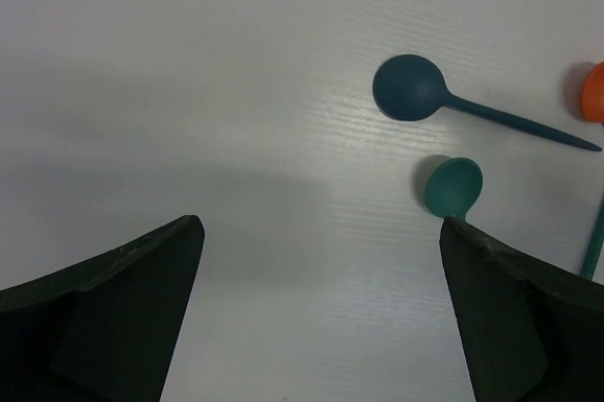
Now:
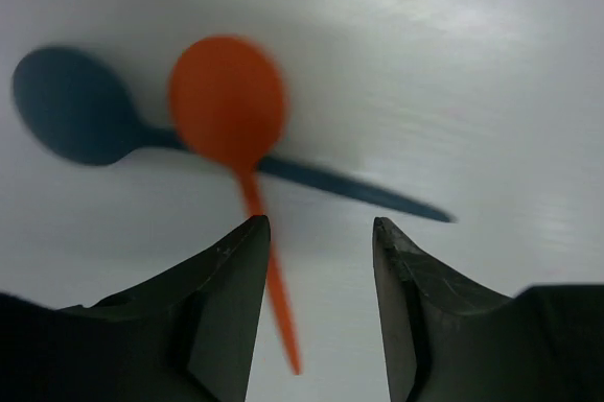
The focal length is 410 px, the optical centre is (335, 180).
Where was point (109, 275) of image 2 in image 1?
[391, 221]
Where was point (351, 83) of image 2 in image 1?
[534, 79]
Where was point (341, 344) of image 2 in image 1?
hidden
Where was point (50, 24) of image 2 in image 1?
[388, 54]
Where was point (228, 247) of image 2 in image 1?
on the gripper
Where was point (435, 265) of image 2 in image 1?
on the gripper
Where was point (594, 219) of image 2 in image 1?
out of view
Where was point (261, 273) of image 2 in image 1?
on the gripper
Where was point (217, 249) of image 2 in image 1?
on the gripper
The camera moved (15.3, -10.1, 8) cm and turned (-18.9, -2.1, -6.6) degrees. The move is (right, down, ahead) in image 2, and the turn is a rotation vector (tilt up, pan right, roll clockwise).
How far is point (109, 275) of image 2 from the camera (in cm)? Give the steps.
In image 1: (391, 221)
Lens distortion: small
With the camera's turn undone = (391, 221) rotated by (18.9, 2.1, 6.6) degrees = (410, 91)
Disparity in x = 410 - 109 = 301 px
Pixels from centre = 410 - 335 = 75 px
Depth = (focal length · move right - pixels from centre · move ahead) / disparity = (410 · 15.3 - 75 · 8) / 301 = (6273 - 600) / 301 = 5673 / 301 = 18.8 cm
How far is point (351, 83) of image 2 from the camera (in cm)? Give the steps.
In image 1: (534, 79)
Lens distortion: small
With the camera's turn undone = (534, 79) rotated by (18.9, 2.1, 6.6) degrees = (604, -57)
Disparity in x = 604 - 351 = 253 px
Pixels from centre = 604 - 335 = 269 px
Depth = (focal length · move right - pixels from centre · move ahead) / disparity = (410 · 15.3 - 269 · 8) / 253 = (6273 - 2152) / 253 = 4121 / 253 = 16.3 cm
